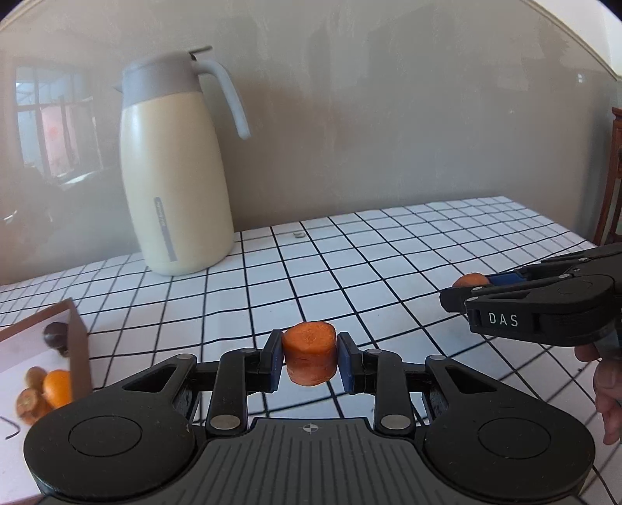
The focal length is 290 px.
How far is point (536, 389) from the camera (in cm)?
16.0
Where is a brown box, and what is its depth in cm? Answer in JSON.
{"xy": [76, 342], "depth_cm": 19.2}
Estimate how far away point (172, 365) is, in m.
0.085
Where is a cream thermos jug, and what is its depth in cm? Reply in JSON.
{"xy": [175, 187], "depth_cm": 28.8}
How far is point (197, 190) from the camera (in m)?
0.307
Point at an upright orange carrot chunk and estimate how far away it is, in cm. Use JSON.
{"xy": [309, 357], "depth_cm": 13.2}
